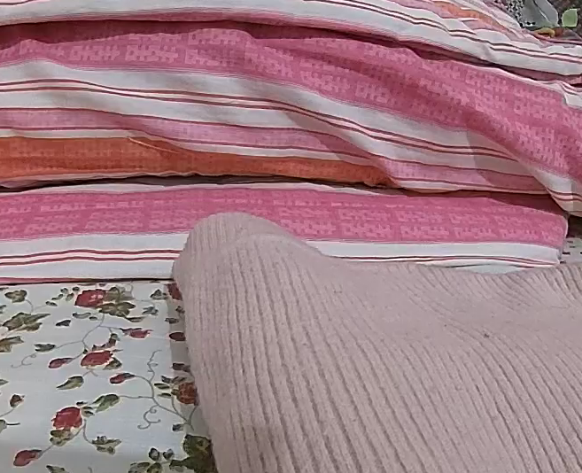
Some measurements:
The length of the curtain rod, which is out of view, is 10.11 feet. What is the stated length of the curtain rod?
The stated length of the curtain rod is 10.11 feet.
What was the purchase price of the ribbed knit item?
The price of the ribbed knit item cannot be determined from the photo.
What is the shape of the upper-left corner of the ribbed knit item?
Rounded
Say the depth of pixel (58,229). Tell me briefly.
Depth: 31.9 centimeters.
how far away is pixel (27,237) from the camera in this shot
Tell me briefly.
31.1 centimeters.
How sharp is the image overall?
The image is somewhat soft and lacks fine detail, although the main patterns remain recognizable.
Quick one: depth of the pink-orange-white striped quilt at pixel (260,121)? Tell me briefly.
About 36.4 centimeters.
